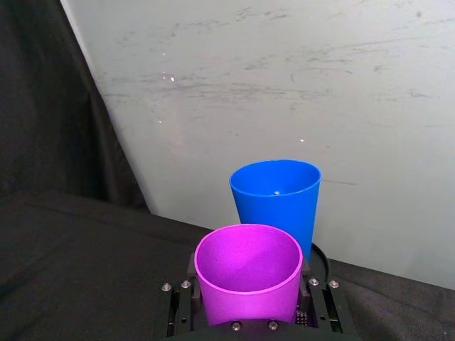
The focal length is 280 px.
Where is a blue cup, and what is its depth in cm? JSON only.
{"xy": [285, 202], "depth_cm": 18.0}
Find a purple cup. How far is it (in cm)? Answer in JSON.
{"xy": [247, 263], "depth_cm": 15.2}
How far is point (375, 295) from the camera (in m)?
0.293
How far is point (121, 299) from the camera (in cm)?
34.7
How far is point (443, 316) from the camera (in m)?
0.268
